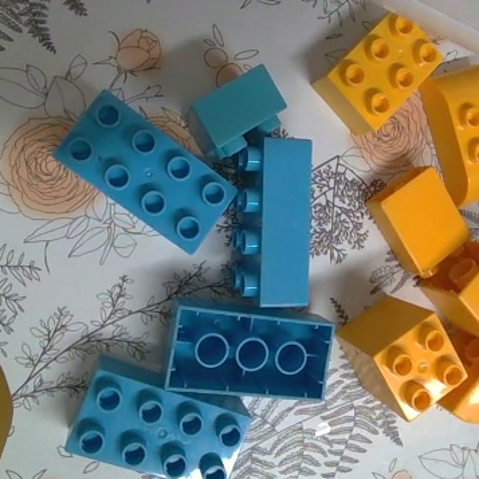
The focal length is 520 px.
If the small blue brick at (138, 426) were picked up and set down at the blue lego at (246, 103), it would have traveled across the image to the right.
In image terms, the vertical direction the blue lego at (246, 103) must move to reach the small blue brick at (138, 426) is down.
